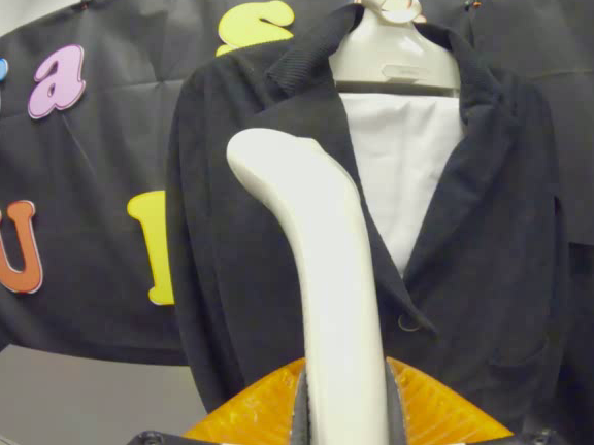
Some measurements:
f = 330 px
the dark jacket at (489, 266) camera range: 273 mm
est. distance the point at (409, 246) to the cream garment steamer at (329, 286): 170 mm
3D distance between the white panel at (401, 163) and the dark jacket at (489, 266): 140 mm
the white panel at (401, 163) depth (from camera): 272 mm
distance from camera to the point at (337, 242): 127 mm
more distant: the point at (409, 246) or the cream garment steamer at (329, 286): the point at (409, 246)
